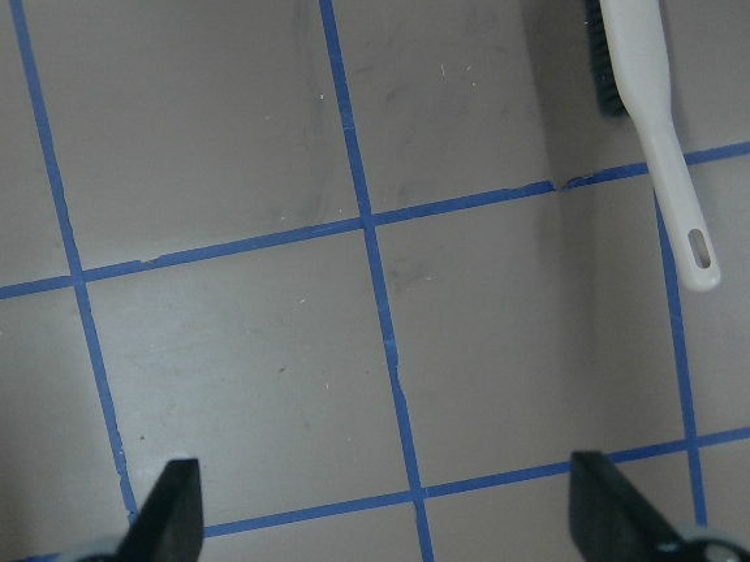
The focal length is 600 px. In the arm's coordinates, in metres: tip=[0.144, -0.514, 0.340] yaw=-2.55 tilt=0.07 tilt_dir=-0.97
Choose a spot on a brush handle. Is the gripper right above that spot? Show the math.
Brush handle: at (688, 233)
Going straight down, the gripper lands at: (355, 307)
Gap right in the picture ≈ 0.228 m
Gap up in the picture ≈ 0.056 m
Picture right, in the arm's axes = (cos(yaw), sin(yaw)) = (cos(-2.55), sin(-2.55)) = (-0.830, -0.558)
Picture up, in the arm's axes = (-sin(yaw), cos(yaw)) = (0.558, -0.830)
Move = gap right · picture right + gap up · picture up = 0.228 · (-0.830, -0.558) + 0.056 · (0.558, -0.830) = (-0.158, -0.174) m
Target = tip + move = (0.144, -0.514) + (-0.158, -0.174) = (-0.014, -0.688) m
Distance to move = √((-0.158)² + (-0.174)²) = 0.235 m
Lined up (within 0.02 m)? 0.235 ≥ 0.02, so no
